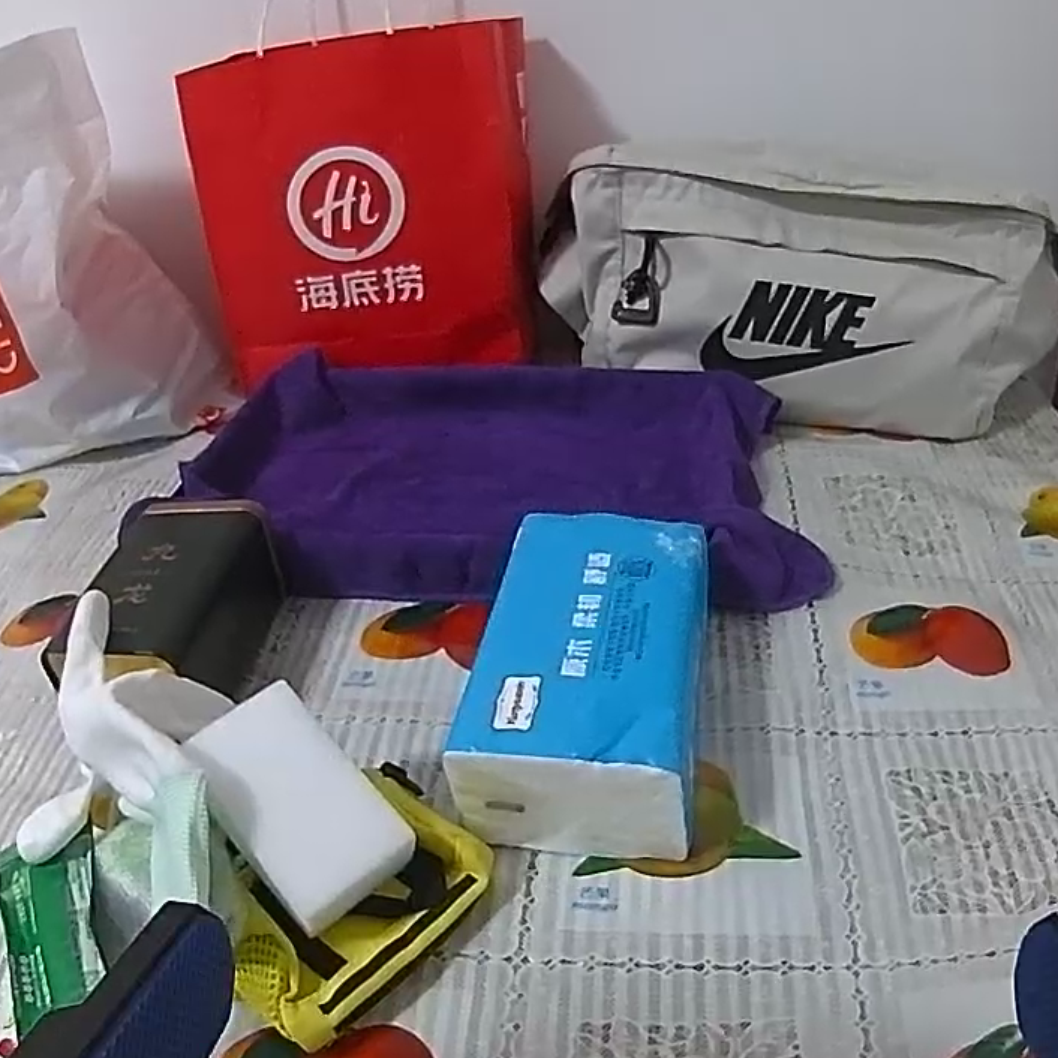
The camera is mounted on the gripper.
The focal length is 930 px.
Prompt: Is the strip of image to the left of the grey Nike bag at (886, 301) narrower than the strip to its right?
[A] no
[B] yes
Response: [A] no

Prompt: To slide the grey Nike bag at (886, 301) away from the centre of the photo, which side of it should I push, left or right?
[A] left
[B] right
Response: [A] left

